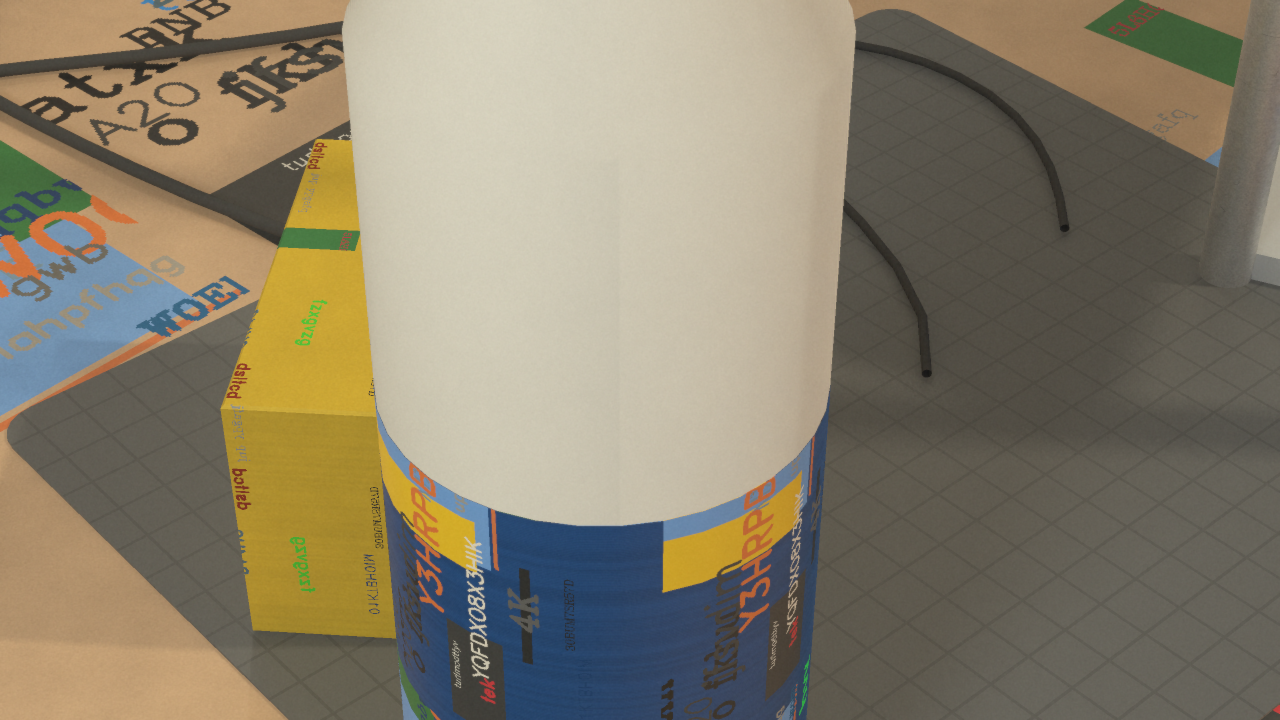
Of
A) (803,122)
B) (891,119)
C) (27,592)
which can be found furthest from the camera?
(891,119)

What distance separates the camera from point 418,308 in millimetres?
381

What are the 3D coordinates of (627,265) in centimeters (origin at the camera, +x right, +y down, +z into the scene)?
(-0.2, -1.5, 36.1)

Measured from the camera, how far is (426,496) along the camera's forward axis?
409mm

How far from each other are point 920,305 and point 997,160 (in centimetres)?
9.6

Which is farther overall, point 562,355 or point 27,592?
point 27,592

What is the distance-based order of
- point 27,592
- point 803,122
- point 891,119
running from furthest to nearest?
point 891,119 → point 27,592 → point 803,122

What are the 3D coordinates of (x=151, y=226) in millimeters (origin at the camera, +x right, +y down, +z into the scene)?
(-163, -45, 741)

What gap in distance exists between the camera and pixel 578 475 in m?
0.388

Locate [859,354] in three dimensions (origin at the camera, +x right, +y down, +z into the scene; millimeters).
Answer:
(68, -2, 686)

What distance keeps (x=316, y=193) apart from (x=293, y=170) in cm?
15.6

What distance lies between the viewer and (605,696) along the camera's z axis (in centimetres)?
42.2

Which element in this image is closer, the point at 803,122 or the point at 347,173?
the point at 803,122

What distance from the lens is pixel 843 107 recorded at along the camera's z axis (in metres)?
0.376

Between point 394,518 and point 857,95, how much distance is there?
418 millimetres

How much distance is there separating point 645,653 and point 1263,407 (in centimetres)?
31.5

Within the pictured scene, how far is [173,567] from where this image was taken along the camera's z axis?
0.611 metres

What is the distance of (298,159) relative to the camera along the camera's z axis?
30.45 inches

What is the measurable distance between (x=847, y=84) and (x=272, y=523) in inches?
9.69

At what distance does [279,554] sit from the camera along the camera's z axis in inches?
22.54

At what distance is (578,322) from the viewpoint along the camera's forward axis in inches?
14.47

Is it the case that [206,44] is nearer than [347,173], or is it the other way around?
[347,173]

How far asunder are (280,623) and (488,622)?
0.604 ft
